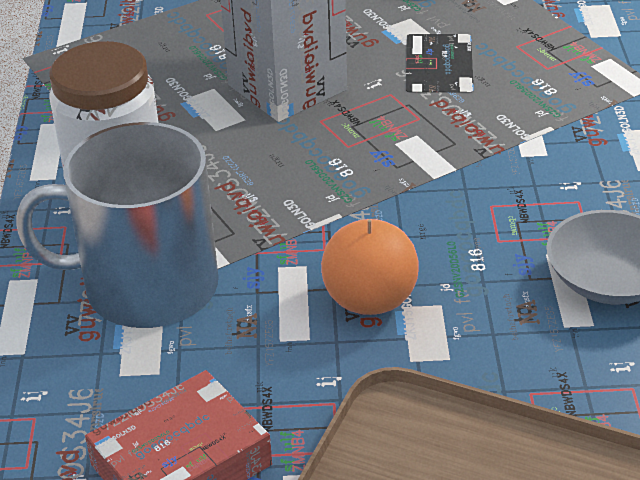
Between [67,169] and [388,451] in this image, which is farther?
[67,169]

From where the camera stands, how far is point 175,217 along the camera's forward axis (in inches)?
33.66

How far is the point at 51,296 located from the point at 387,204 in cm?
24.7

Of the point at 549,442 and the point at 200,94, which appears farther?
the point at 200,94

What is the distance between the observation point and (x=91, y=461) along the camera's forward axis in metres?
0.812

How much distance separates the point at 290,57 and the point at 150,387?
1.006 feet

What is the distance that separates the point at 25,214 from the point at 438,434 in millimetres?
298

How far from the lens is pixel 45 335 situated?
903mm

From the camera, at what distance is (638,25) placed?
116.8 centimetres

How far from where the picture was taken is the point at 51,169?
1.040 metres

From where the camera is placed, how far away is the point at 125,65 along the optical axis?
3.025 ft

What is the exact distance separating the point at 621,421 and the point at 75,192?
0.361 metres

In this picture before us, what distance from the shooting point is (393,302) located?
0.883 m

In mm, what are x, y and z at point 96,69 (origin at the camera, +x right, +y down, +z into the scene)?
(-149, -114, 920)

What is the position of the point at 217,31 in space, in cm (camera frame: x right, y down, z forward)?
(-8.8, -17.8, 118.1)

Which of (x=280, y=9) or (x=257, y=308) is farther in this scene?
(x=280, y=9)

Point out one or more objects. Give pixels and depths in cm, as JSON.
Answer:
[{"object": "card", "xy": [439, 63], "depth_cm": 113.1}, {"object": "mug", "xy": [138, 242], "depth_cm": 85.6}]

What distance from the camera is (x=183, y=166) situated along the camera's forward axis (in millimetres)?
916
